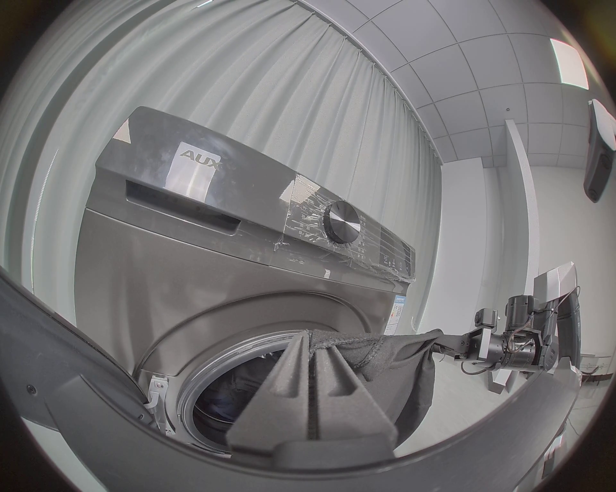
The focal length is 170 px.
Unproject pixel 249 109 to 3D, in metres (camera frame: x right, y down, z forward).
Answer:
(-0.273, -0.646, 0.624)

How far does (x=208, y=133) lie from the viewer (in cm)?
13.7

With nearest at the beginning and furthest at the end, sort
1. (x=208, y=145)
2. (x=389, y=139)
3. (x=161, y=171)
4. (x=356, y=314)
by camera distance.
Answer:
(x=161, y=171), (x=208, y=145), (x=356, y=314), (x=389, y=139)

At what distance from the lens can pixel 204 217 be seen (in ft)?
0.467

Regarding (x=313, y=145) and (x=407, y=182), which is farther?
(x=407, y=182)

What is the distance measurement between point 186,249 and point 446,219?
295.3cm

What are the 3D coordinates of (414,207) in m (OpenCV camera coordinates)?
(1.134, -0.406, 1.544)

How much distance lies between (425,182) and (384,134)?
984mm

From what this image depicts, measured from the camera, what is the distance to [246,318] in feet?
0.592

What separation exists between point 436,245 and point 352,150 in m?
2.000

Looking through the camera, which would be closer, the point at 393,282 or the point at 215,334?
the point at 215,334

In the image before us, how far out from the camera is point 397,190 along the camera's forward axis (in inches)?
52.23

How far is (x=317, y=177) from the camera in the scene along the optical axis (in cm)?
86.1

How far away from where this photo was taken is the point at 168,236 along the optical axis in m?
0.126

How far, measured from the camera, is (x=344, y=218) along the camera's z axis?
219 millimetres

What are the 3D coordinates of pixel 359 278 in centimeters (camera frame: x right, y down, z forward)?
(8.5, 5.4, 26.0)

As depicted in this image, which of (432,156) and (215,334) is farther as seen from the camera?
(432,156)

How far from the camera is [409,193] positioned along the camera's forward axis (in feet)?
4.833

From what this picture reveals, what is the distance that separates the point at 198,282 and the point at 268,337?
112 millimetres

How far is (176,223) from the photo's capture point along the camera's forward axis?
0.129 meters

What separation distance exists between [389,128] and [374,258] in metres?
1.640

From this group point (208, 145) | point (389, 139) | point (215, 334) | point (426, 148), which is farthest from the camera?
point (426, 148)

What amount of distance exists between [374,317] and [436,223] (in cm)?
248.4
